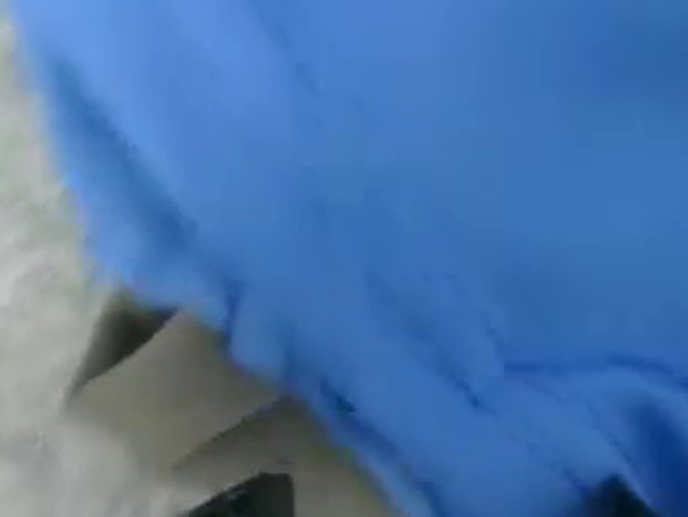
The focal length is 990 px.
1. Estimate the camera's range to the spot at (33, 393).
0.149m.
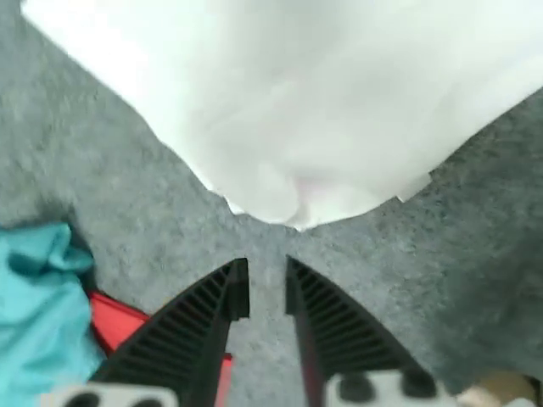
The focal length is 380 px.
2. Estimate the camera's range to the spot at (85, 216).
0.196m.
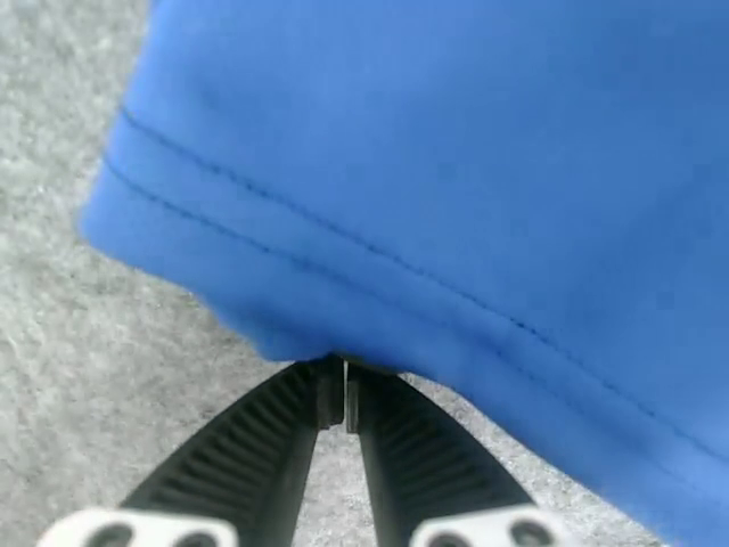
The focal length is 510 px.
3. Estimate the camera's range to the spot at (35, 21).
0.110m.
